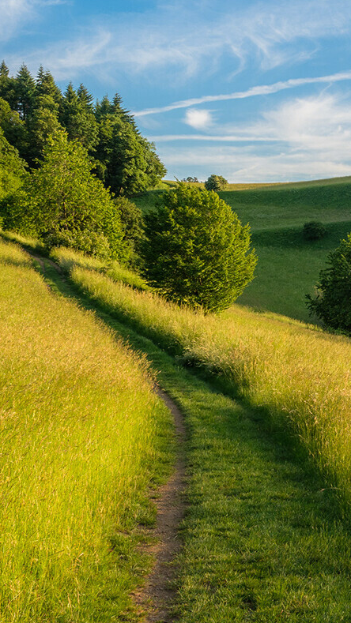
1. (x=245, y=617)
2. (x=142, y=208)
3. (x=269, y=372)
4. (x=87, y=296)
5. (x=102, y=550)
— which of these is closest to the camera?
(x=245, y=617)

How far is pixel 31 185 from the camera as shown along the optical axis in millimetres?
37330

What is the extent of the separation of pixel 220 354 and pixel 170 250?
13.3 m

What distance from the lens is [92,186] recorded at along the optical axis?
132ft

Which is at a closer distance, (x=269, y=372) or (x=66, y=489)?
(x=66, y=489)

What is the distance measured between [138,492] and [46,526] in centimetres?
216

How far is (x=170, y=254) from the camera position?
26.3 metres

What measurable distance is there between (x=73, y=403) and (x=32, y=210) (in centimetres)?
3317

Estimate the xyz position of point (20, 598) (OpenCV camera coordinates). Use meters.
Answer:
(-1.24, 2.31, 4.03)

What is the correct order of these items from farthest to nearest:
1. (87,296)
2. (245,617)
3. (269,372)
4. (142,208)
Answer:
(142,208) > (87,296) > (269,372) > (245,617)

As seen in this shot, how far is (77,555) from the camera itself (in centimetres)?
479

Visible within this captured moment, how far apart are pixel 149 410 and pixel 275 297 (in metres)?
39.1

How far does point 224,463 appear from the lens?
7.86m

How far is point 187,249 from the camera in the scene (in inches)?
1003

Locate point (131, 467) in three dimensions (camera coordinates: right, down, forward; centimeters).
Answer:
(-63, 233, 718)

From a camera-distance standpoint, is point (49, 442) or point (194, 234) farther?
point (194, 234)

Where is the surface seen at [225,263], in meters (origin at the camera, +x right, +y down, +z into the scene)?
(2.94, -2.84, 26.27)

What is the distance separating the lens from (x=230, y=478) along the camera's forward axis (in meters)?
7.25

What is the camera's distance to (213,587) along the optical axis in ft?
15.3

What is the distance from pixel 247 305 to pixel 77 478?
37.3 m

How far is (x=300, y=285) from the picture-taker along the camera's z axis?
5105 centimetres

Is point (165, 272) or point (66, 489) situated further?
point (165, 272)

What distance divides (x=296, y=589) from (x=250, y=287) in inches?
1805
